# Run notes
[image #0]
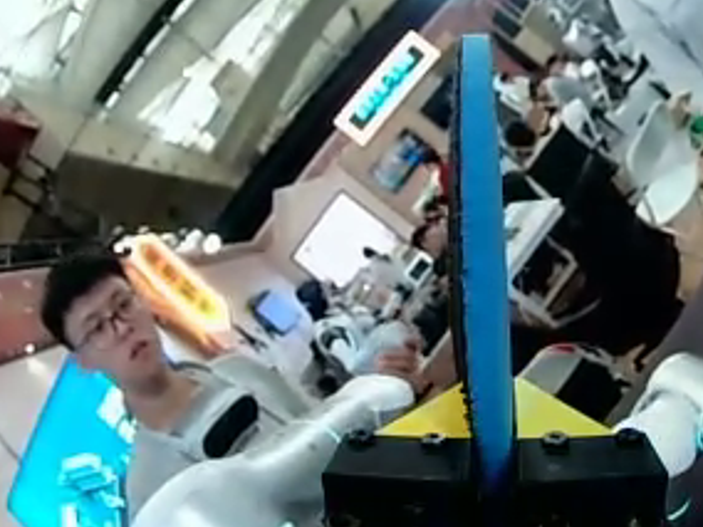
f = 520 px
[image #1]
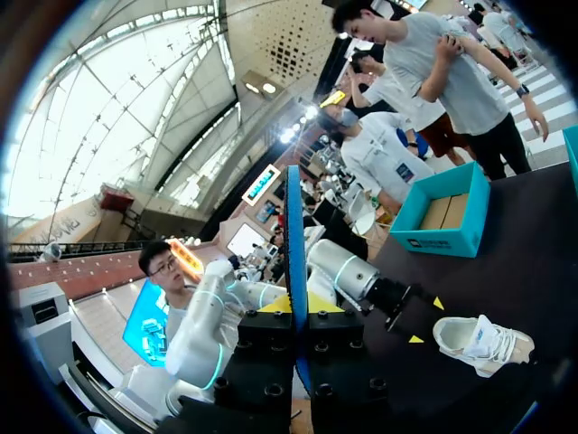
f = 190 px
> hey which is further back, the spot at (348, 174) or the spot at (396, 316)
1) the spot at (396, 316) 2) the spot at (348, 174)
2
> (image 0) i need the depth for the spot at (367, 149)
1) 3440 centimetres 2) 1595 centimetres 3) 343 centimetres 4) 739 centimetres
4
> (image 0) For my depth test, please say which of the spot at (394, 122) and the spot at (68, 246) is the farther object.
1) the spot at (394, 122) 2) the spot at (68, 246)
1
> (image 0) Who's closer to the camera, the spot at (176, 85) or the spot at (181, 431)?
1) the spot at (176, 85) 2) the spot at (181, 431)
2
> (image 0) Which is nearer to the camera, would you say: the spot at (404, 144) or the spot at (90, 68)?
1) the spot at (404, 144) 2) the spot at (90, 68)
2
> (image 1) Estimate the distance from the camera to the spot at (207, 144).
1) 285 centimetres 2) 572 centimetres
2
